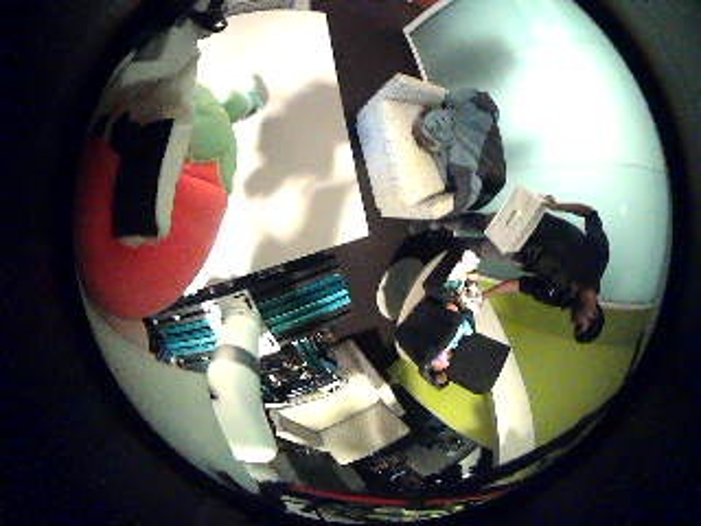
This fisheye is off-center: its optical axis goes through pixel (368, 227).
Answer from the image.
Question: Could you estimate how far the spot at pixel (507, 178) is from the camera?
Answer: 4.0 feet

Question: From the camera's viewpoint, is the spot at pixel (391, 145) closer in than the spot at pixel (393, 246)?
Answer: yes

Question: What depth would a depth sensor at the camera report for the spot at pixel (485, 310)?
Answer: 4.4 feet

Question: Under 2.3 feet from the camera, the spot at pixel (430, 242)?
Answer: no

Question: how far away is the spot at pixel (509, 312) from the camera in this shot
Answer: 4.2 feet

